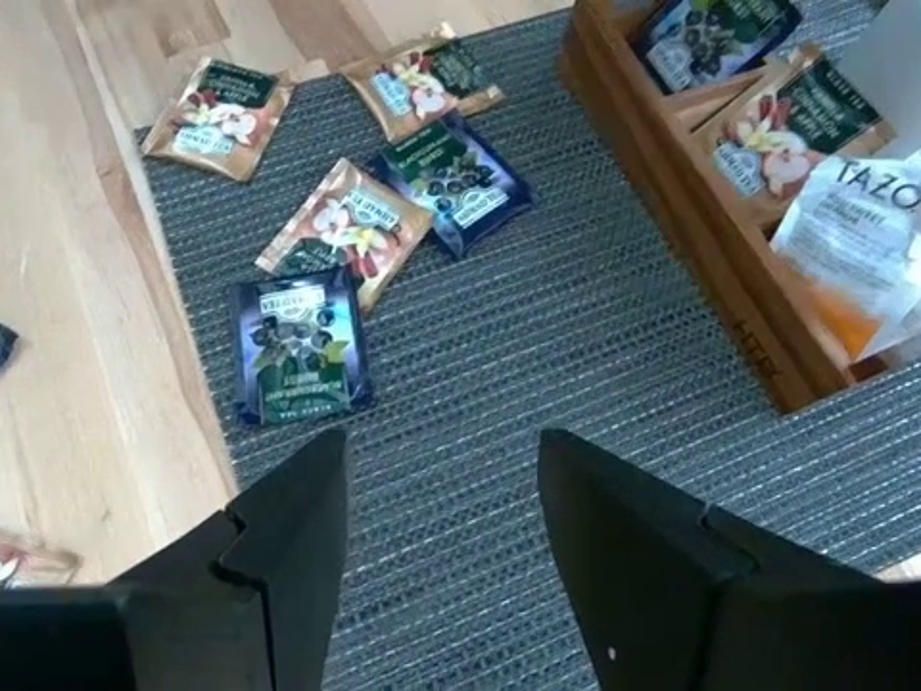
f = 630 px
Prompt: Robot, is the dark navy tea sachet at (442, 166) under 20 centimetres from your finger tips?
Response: No.

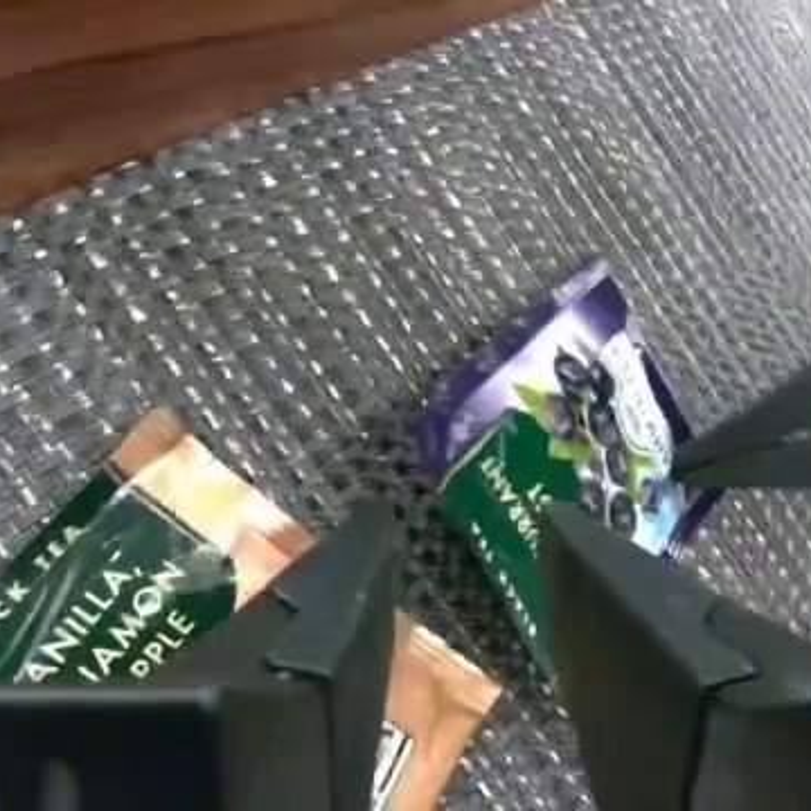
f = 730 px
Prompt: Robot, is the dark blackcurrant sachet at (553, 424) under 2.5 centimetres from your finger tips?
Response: No.

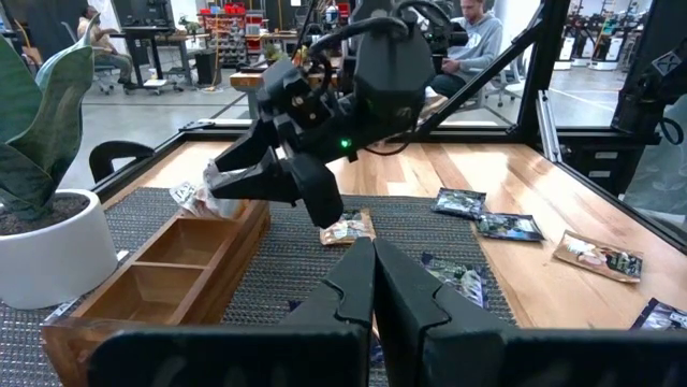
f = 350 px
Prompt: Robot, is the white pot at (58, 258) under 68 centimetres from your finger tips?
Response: Yes.

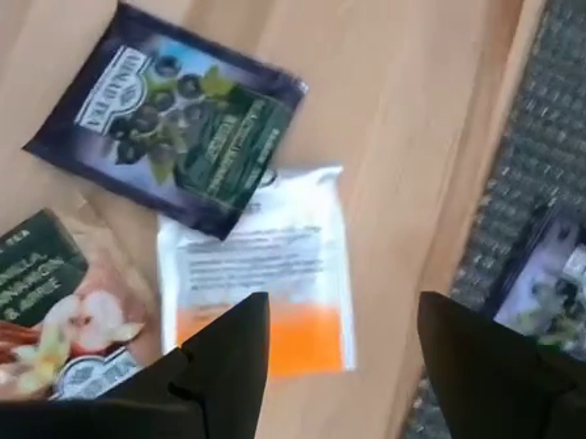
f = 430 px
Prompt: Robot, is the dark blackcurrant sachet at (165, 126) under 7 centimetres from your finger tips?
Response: No.

